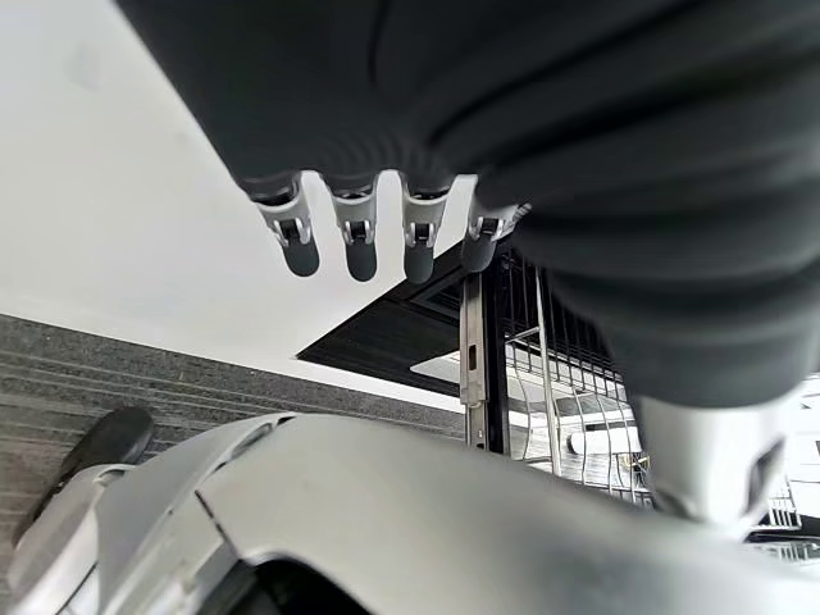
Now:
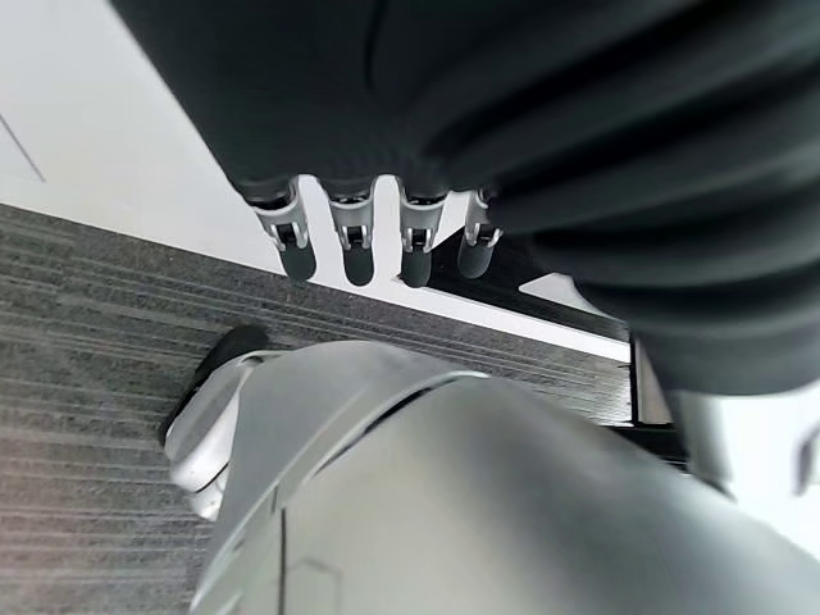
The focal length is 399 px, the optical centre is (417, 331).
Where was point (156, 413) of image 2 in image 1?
[12, 511]
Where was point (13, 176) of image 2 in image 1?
out of view
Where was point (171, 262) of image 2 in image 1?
[47, 341]
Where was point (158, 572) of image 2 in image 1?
out of view
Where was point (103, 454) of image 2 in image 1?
out of view
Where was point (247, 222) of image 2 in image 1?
[139, 301]
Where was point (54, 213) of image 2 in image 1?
out of view
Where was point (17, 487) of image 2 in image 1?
out of view
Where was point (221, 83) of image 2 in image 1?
on the gripper
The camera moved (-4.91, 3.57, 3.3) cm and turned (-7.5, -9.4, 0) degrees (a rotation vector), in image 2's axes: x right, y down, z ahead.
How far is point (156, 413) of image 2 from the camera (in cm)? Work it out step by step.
In image 1: (12, 511)
Lens distortion: small
Corrected for the turn = (12, 511) rotated by (7.5, 9.4, 0) degrees = (140, 433)
Shift in y = 433 − 413 = 20 px
Pixels from centre = 433 − 331 = 102 px
Depth = (focal length × move down − pixels from centre × move ahead) / shift = (399 × 3.57 − 102 × 3.3) / 20 = (1424.43 − 336.6) / 20 = 1087.83 / 20 = 54.4 cm
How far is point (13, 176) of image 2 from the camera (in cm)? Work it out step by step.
In image 1: out of view, so can't triangulate
Estimated depth ≈ 46.7 cm
